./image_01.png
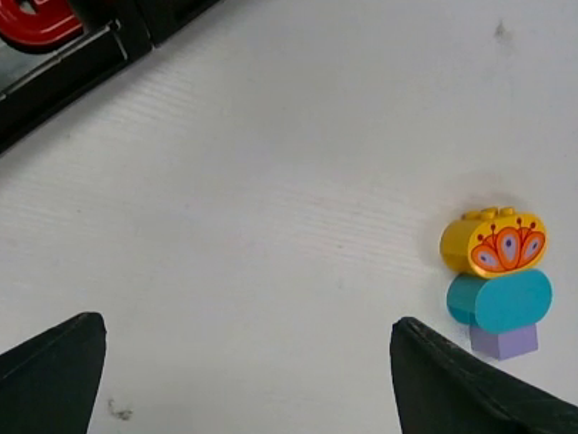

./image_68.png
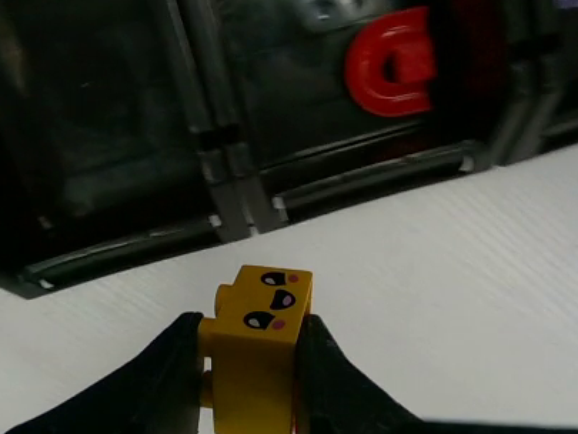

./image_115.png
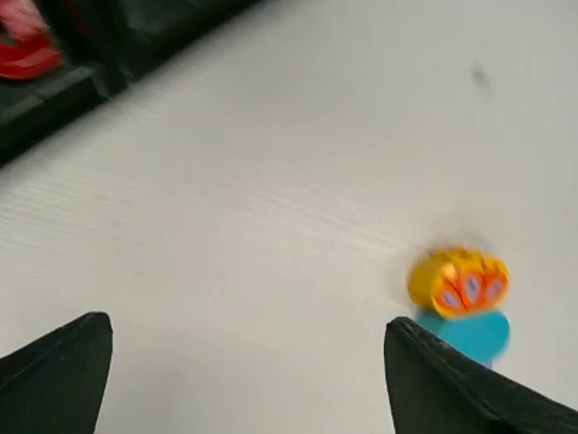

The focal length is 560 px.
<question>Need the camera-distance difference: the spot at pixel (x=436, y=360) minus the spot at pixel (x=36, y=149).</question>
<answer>Close to -19.8 cm.</answer>
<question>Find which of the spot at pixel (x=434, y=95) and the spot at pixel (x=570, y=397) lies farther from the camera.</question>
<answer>My answer is the spot at pixel (x=570, y=397).</answer>
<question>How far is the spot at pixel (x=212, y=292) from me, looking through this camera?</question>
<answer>34.8 cm.</answer>
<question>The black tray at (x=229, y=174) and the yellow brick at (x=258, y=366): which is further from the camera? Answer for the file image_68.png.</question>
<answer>The black tray, I'd say.</answer>
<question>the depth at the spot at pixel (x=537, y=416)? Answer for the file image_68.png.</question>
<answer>I'd estimate 34.6 cm.</answer>
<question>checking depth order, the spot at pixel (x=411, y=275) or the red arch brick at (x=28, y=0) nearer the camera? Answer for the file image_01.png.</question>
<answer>The red arch brick at (x=28, y=0), by the look of it.</answer>
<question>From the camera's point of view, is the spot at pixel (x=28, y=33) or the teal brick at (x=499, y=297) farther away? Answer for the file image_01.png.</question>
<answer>The teal brick at (x=499, y=297) is deeper.</answer>
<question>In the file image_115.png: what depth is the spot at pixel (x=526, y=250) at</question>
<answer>Maybe 43.4 cm.</answer>
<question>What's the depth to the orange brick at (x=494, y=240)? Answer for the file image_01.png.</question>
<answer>Depth: 36.6 cm.</answer>
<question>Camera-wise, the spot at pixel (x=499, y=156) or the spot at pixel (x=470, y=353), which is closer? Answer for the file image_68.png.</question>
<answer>The closer one is the spot at pixel (x=499, y=156).</answer>
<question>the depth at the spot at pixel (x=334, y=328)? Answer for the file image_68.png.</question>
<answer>Roughly 32.0 cm from the viewpoint.</answer>
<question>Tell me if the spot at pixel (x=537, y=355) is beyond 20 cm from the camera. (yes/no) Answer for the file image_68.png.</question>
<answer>yes</answer>
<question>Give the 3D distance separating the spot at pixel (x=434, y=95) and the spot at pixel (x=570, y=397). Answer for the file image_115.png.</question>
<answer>Around 28.0 cm.</answer>
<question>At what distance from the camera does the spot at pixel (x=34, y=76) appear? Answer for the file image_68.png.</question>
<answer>26.9 cm, roughly.</answer>
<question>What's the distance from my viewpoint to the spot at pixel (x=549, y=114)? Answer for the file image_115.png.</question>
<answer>That's 43.1 cm.</answer>
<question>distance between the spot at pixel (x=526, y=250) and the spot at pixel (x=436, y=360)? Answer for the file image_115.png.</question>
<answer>Roughly 36.1 cm.</answer>
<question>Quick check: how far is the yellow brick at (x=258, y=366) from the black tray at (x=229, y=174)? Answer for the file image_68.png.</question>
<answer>Best guess: 10.1 cm.</answer>
